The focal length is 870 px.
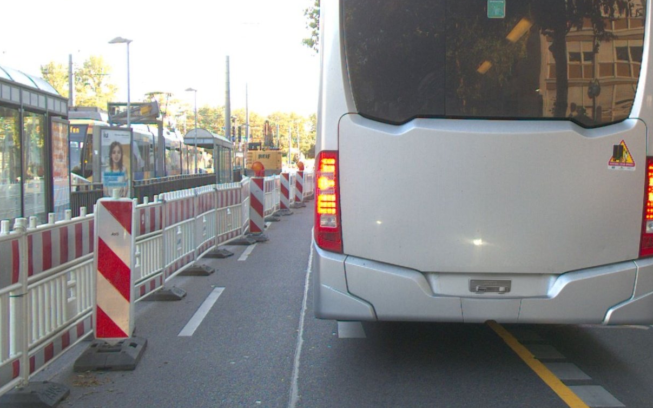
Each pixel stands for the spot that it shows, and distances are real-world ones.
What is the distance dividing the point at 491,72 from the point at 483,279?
4.51 ft

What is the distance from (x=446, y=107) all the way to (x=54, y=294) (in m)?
2.97

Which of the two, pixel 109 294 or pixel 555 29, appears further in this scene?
pixel 109 294

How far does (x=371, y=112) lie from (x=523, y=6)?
1274 mm

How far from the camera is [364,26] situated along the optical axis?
19.8 feet

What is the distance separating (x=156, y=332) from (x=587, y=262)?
3946 mm

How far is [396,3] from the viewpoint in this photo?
5974 millimetres

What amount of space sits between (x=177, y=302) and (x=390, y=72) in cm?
454

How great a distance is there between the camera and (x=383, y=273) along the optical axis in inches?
240

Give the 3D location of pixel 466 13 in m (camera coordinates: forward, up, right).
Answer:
(5.95, 1.26, 0.97)

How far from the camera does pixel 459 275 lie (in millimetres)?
5964

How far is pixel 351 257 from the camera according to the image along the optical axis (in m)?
6.09

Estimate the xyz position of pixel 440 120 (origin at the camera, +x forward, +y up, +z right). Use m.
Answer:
(5.95, 0.55, 0.78)

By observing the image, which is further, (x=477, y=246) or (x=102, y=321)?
(x=102, y=321)

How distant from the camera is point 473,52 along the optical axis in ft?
19.5

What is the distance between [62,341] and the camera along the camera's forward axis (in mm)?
6731

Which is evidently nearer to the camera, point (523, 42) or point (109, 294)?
point (523, 42)

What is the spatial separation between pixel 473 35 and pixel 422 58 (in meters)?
0.39

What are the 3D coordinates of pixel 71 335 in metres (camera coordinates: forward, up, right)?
(6.62, -0.91, -1.84)

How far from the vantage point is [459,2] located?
596 cm

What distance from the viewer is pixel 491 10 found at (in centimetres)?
589
